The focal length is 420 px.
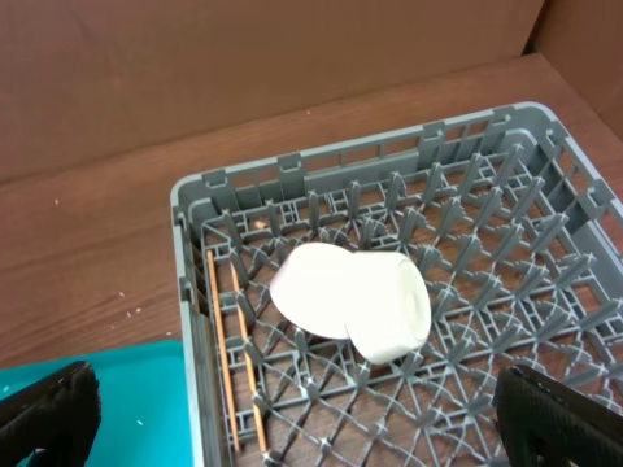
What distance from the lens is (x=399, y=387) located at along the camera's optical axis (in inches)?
18.21

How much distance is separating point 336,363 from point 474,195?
0.989ft

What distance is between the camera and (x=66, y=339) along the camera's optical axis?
20.54 inches

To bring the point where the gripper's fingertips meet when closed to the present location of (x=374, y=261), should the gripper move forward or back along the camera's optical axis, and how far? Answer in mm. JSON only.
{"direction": "forward", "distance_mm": 323}

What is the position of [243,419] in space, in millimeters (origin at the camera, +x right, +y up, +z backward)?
(-74, -201, -453)

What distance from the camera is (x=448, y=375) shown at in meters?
0.47

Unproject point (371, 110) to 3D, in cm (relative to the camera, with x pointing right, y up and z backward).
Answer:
(9.8, 20.1, -69.2)

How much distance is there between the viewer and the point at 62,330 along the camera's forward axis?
0.53 meters

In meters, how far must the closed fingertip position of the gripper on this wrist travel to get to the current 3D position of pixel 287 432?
0.40

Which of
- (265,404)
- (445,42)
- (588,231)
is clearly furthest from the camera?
(445,42)

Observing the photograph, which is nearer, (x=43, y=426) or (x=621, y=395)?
(x=43, y=426)

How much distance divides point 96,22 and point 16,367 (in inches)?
16.94

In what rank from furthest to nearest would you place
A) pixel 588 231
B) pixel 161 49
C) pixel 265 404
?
pixel 161 49
pixel 588 231
pixel 265 404

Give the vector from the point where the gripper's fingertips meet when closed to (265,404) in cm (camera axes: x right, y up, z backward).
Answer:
(-4.6, -14.7, -35.1)

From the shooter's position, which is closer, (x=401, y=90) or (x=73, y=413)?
(x=73, y=413)

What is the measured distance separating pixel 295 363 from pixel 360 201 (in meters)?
0.24

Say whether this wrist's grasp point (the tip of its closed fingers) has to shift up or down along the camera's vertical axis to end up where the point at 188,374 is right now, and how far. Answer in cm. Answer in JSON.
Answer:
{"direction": "down", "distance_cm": 9.8}

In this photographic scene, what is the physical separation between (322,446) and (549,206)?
1.340 feet

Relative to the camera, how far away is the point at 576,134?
642mm

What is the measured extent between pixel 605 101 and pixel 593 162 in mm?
103

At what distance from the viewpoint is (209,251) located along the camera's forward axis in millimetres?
543

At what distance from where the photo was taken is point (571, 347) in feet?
1.55

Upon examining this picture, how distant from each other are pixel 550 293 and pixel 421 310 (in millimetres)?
195

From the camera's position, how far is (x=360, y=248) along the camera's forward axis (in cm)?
54.3

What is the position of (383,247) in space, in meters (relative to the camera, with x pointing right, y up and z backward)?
(0.092, -0.017, -0.548)

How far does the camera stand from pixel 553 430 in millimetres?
77

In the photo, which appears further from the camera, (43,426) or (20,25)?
(20,25)
